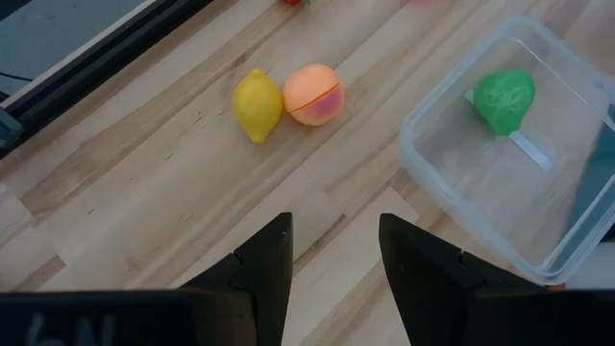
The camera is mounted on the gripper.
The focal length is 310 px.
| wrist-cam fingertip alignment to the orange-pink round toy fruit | left: 1 cm / up: 3 cm |
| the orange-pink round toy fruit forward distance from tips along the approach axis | 17 cm |
